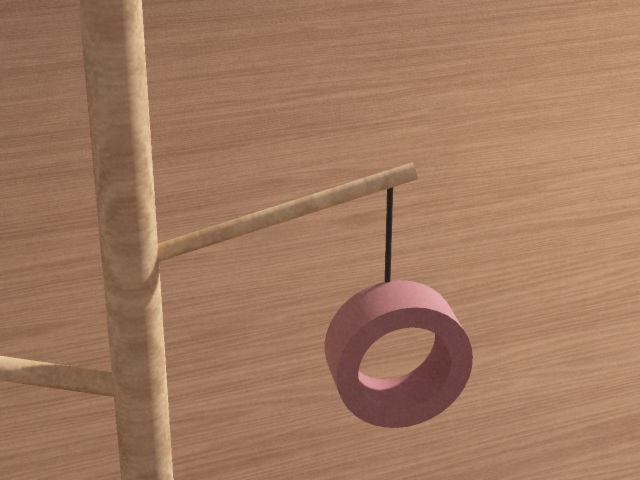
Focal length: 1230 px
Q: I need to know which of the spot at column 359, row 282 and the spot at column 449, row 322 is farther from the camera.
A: spot at column 359, row 282
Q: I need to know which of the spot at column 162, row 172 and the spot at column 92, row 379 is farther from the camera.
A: spot at column 162, row 172
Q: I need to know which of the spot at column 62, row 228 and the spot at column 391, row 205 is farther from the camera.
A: spot at column 62, row 228
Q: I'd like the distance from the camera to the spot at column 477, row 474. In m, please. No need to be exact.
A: 0.74
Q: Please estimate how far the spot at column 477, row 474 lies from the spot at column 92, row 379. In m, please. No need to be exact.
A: 0.38
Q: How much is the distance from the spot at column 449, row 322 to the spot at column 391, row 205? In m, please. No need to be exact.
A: 0.04
